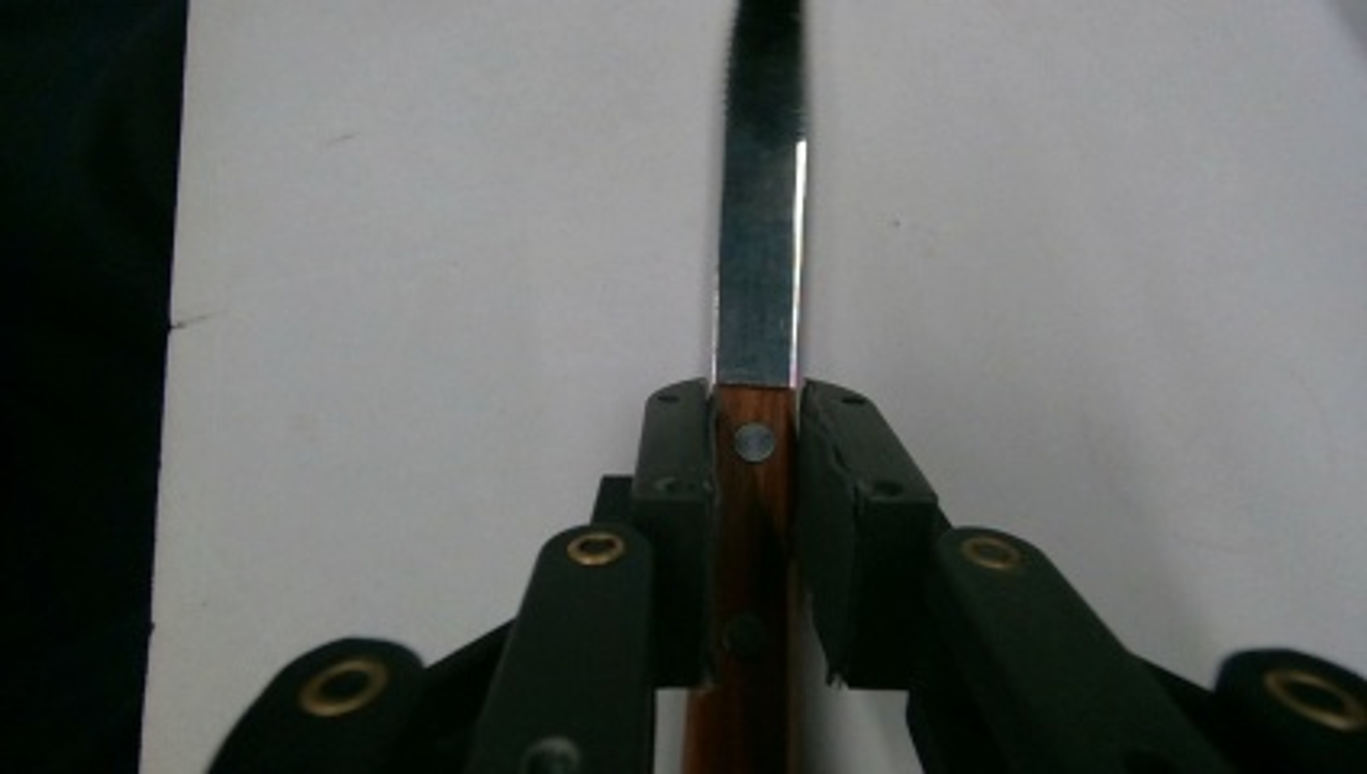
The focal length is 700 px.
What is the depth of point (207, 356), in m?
0.120
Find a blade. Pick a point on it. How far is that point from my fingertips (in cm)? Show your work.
Where the fingertips would meet: pixel (738, 428), depth ≈ 11.2 cm
Blade: pixel (765, 137), depth ≈ 11.1 cm
Forward = object depth - fingertip depth = 11.1 - 11.2 = -0.1 cm
Right of the fingertips ≈ 0.4 cm
Down from the fingertips ≈ -4.6 cm
Straight-line distance = √(forward² + right² + down²) = √((-0.1)² + 0.4² + (-4.6)²) = 4.6 cm
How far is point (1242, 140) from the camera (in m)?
0.134
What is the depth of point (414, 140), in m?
0.135
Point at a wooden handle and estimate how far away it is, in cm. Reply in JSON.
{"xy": [736, 743], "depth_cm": 7.8}
